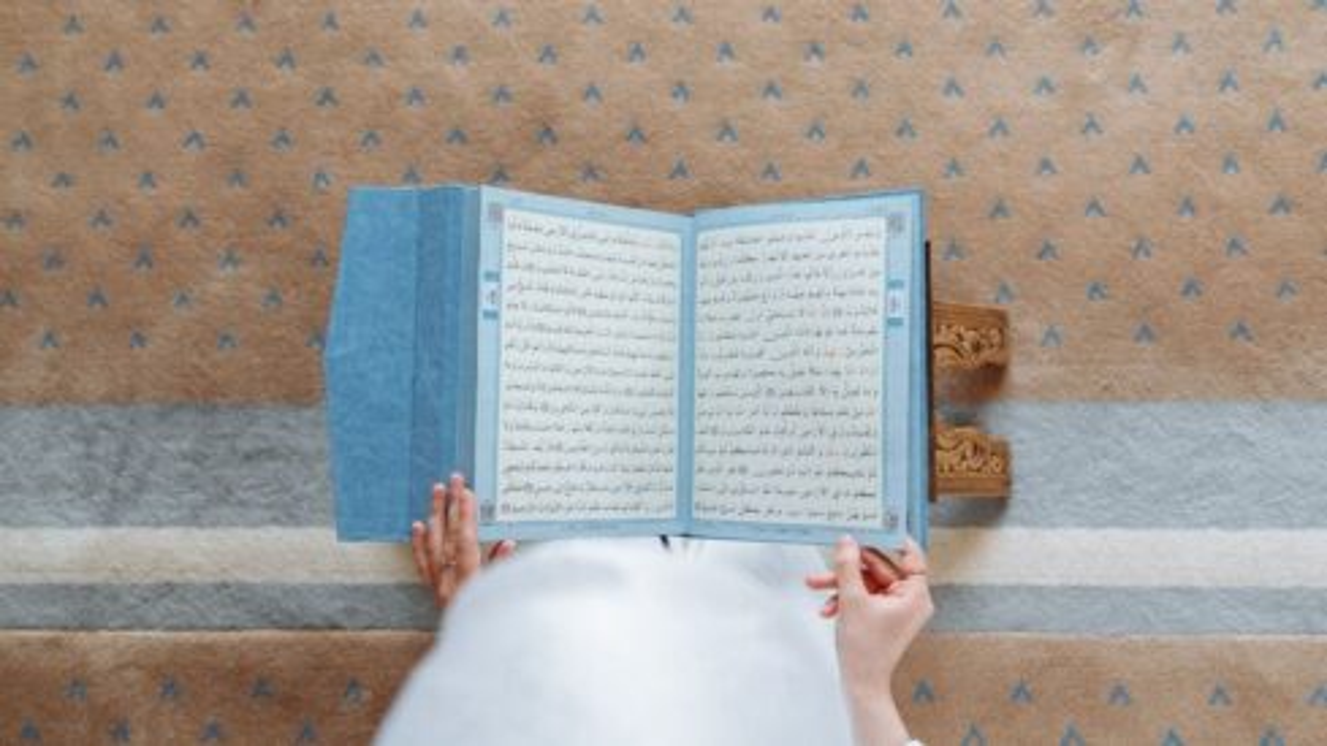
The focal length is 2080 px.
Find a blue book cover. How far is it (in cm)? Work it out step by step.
Position in the image: (630, 364)
Edge pixels: (327, 354), (924, 375)
Apparent span = sqrt((924 - 327)**2 + (375 - 354)**2) = 597 px
True span ~ 41.7 cm
Distance from the camera = focal length * true span / apparent span = 2080 * 41.7 / 597 = 145.3 cm
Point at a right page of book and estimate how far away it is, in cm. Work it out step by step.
Position in the image: (801, 370)
Edge pixels: (796, 538), (810, 204)
Apparent span = sqrt((810 - 796)**2 + (538 - 204)**2) = 334 px
True span ~ 23.3 cm
Distance from the camera = focal length * true span / apparent span = 2080 * 23.3 / 334 = 145.1 cm
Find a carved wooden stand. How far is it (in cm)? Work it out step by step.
Position in the image: (967, 381)
Edge pixels: (967, 307), (970, 495)
Apparent span = sqrt((970 - 967)**2 + (495 - 307)**2) = 188 px
True span ~ 14.3 cm
Distance from the camera = focal length * true span / apparent span = 2080 * 14.3 / 188 = 158.2 cm
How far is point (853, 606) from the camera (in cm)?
138.0
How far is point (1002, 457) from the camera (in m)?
1.616
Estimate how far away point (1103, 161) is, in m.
1.650
